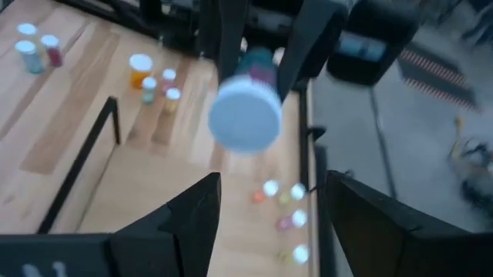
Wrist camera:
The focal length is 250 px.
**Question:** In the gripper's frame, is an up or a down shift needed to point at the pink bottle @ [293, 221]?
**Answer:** Down

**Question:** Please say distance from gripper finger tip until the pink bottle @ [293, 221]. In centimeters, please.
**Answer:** Roughly 36.3 centimeters

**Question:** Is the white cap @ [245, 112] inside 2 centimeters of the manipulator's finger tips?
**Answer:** No

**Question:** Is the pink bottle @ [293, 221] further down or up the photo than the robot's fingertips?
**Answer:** Down

